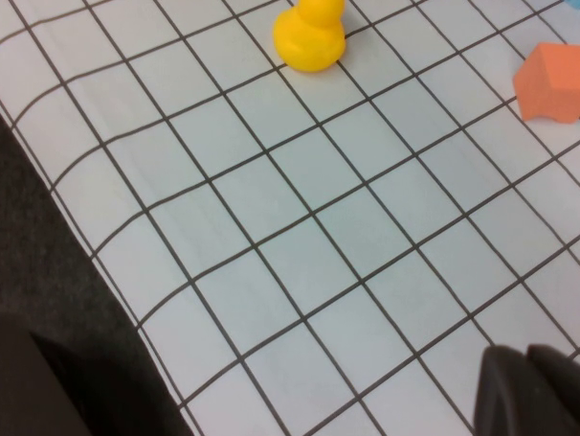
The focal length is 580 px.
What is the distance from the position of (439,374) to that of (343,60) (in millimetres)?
207

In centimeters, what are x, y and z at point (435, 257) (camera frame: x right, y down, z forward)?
(8.3, 2.2, 33.0)

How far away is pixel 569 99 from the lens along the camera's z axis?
36.2cm

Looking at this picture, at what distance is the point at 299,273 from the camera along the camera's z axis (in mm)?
315

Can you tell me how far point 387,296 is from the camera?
1.036ft

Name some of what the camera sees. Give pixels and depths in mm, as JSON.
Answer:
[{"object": "yellow duck", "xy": [312, 34], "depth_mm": 358}]

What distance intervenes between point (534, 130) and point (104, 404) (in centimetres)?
97.2

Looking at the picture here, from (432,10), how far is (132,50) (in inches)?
8.22

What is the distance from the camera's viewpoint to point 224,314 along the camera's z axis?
0.299 meters

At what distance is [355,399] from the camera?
0.291m

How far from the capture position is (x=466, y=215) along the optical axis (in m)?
0.345

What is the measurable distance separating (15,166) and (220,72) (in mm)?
1051

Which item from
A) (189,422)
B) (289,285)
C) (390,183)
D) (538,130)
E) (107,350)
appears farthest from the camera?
(107,350)

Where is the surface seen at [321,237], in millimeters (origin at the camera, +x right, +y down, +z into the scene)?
(18, 11, 326)

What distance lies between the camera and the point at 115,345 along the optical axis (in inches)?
44.85

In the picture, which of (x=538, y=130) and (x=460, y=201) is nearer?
(x=460, y=201)

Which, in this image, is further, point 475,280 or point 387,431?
point 475,280

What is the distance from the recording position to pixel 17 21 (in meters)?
0.358
